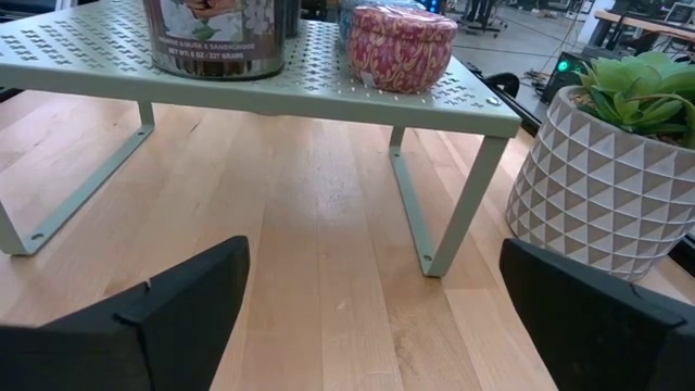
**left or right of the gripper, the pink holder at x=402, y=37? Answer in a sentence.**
In the photo, the pink holder at x=402, y=37 is found to the right of the gripper.

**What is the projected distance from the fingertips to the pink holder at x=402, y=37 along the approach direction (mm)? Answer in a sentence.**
Ignoring sideways offset, the pink holder at x=402, y=37 is ahead of the fingertips along the tool axis by 106 mm.

